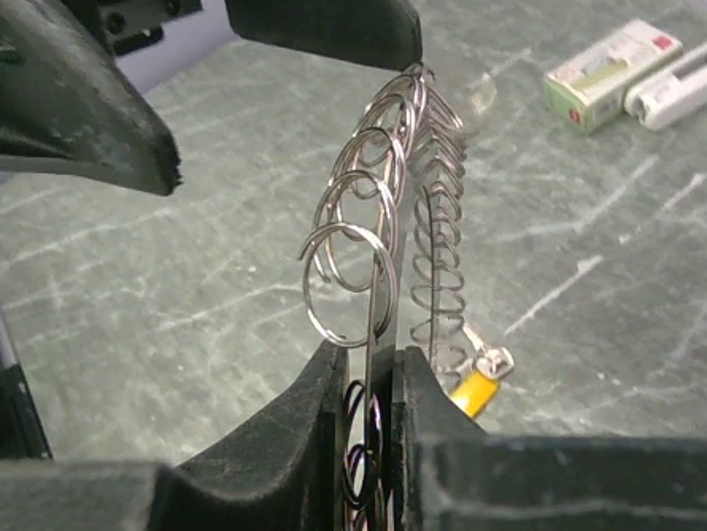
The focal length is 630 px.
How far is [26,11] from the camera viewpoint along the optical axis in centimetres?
11.3

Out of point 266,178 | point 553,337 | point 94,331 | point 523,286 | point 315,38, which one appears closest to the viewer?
point 315,38

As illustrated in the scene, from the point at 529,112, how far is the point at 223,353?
13.69 inches

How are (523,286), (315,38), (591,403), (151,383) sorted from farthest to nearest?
(151,383) > (523,286) > (591,403) > (315,38)

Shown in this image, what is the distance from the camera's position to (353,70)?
2.193 feet

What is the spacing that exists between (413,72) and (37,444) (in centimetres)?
48.7

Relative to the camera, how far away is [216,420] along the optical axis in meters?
0.482

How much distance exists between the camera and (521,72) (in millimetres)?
601

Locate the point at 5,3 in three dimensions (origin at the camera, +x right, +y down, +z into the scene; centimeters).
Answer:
(-6.0, -4.5, 11.3)

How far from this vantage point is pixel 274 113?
2.177ft

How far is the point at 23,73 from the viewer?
0.126m

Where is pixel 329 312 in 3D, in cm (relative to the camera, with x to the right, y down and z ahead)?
(-1.9, 3.8, 50.9)

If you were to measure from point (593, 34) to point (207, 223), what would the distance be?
1.378 feet

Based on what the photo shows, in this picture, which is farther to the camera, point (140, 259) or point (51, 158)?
point (140, 259)

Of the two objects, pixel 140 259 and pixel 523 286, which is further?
pixel 140 259

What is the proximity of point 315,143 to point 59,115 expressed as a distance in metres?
0.504

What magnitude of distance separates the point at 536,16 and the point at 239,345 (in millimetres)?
449

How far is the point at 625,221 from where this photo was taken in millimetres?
480

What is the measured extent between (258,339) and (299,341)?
3.6 cm

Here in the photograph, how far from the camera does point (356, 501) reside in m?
0.111

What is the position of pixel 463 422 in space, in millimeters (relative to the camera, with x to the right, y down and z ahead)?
(17, 24, 93)

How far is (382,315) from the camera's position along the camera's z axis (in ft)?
0.371

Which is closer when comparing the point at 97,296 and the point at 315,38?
the point at 315,38
